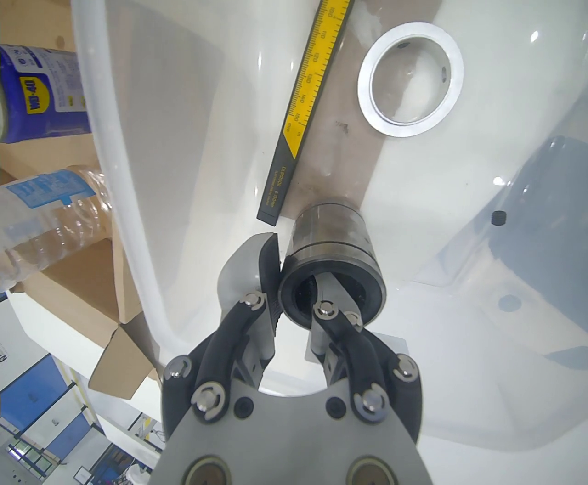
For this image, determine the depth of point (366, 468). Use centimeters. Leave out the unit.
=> 4.6
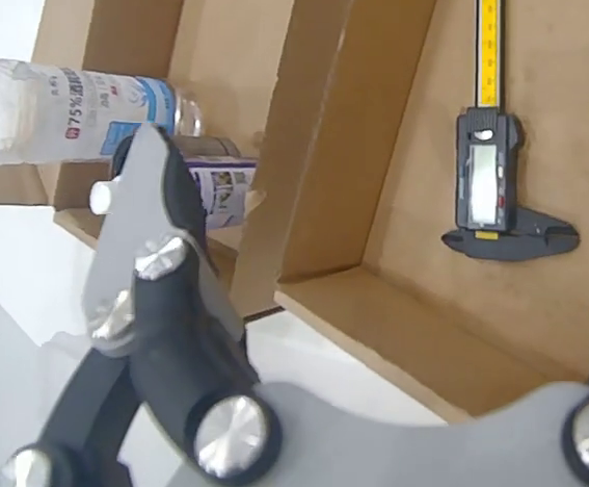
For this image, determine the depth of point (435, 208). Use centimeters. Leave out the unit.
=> 27.8
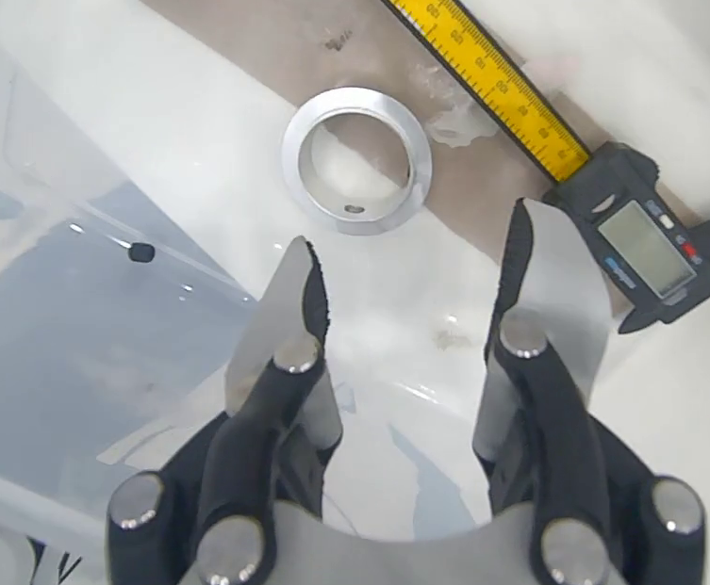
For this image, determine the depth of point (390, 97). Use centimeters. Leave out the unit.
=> 14.1
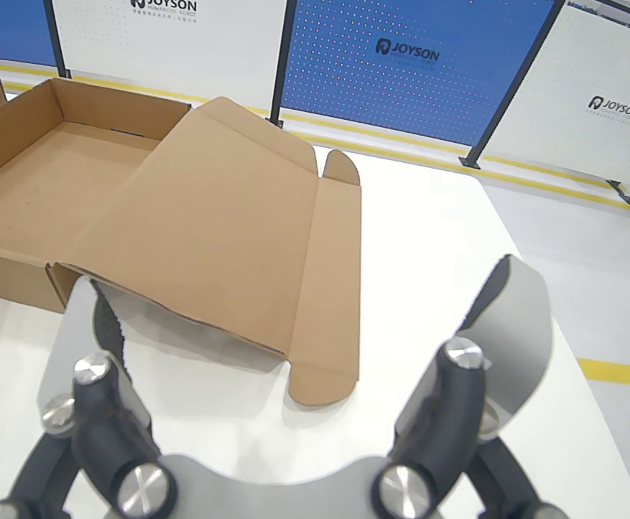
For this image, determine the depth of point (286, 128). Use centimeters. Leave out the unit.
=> 235.8
